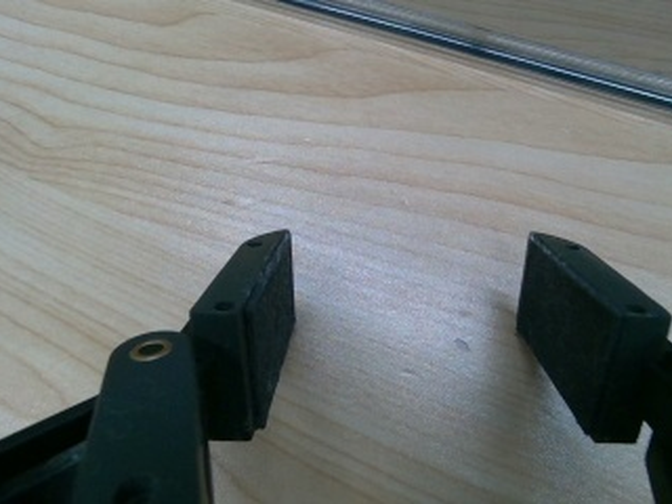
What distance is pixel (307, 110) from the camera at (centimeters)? It's roughly 14.2 centimeters from the lens.
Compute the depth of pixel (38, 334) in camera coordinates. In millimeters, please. 111 millimeters or so.
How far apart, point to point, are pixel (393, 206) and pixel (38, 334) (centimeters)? roughly 9.1 centimeters
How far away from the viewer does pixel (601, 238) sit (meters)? Somewhere near 0.113 meters.
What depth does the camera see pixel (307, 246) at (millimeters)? Maybe 118 millimeters.
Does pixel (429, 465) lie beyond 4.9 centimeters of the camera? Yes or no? yes
